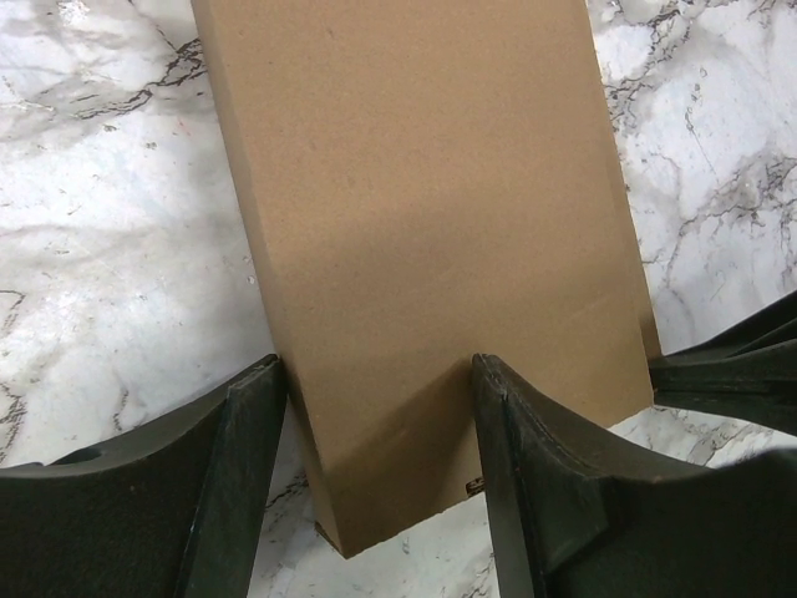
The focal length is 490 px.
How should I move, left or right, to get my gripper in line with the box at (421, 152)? right
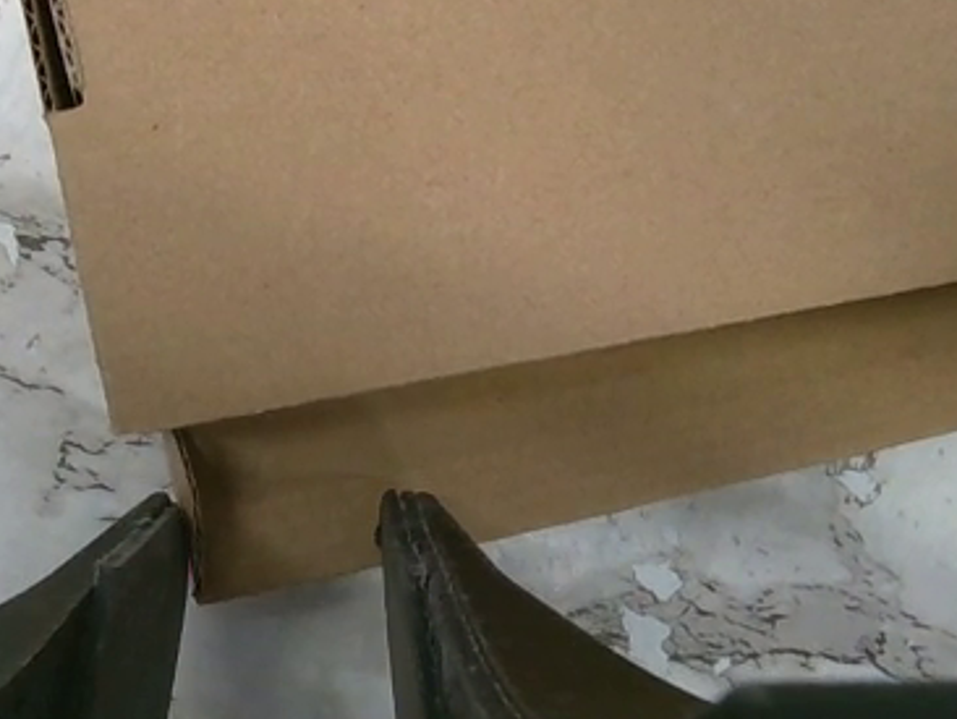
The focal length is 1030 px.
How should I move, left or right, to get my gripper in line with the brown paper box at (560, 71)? right
